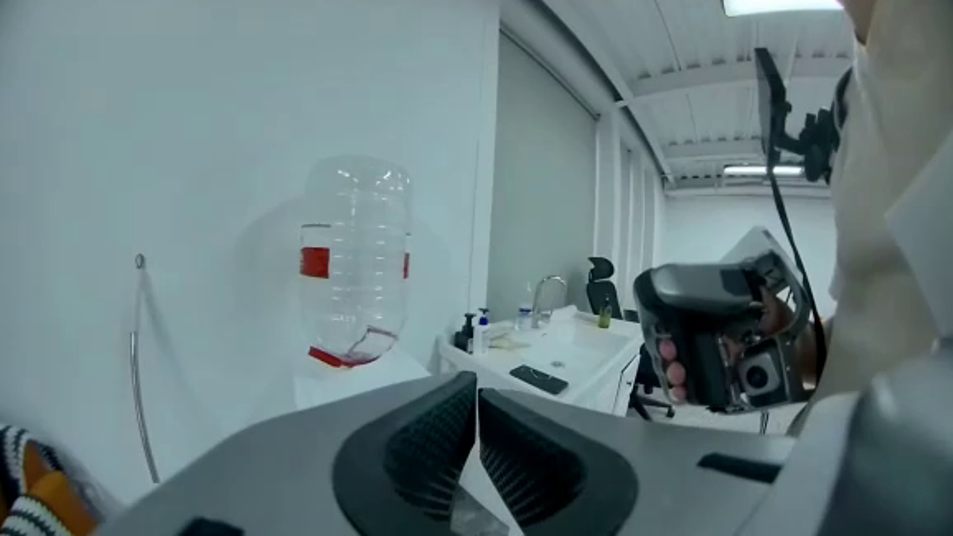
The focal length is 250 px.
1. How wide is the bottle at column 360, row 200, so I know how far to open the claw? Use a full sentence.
The real-world width of the bottle at column 360, row 200 is close to 21.7 cm.
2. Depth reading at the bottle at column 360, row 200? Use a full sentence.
From the viewpoint of this photo, the bottle at column 360, row 200 is 46.5 cm away.
